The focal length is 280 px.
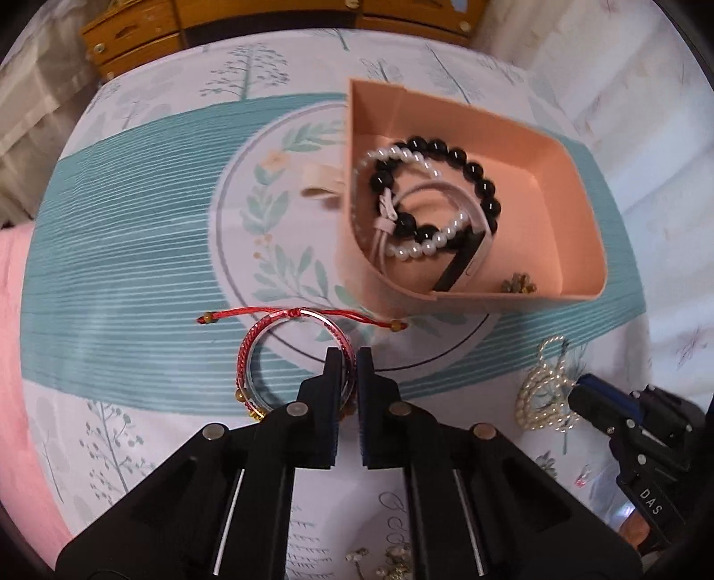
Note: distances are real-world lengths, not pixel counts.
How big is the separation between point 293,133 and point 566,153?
8.35 inches

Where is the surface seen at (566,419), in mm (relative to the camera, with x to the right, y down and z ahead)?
(163, 104, 139)

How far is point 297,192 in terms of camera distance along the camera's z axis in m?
0.160

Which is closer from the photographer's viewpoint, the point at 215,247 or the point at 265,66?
the point at 215,247

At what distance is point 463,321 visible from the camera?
0.492 ft

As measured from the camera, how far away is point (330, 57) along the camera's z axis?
0.209 m

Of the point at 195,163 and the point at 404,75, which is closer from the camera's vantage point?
the point at 195,163

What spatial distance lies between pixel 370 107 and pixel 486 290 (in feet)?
0.450

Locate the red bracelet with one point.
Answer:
(268, 348)

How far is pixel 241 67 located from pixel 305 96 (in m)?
0.095

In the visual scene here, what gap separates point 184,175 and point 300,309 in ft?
0.414

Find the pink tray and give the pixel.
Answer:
[580, 232]

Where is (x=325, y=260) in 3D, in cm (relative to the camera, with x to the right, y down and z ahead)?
(-1.4, -1.2, 15.0)

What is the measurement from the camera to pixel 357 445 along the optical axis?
12.6 cm

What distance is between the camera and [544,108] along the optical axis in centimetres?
24.3

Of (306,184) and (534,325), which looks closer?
(306,184)

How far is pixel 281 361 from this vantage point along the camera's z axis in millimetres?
133

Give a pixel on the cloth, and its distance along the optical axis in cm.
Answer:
[134,250], 13.8 cm

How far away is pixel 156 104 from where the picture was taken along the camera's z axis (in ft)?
0.571

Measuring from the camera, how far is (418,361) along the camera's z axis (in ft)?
0.463
